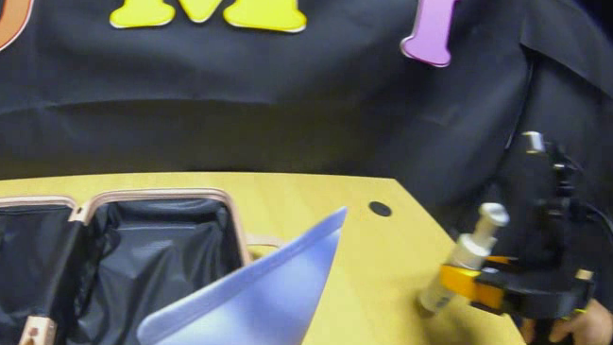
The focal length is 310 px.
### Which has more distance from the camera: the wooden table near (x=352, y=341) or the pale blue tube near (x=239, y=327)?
The wooden table

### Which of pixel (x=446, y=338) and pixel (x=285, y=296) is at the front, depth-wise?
Pixel (x=285, y=296)

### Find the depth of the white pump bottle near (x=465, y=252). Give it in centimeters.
~30.3 centimetres

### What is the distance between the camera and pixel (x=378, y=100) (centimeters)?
~58.9 centimetres

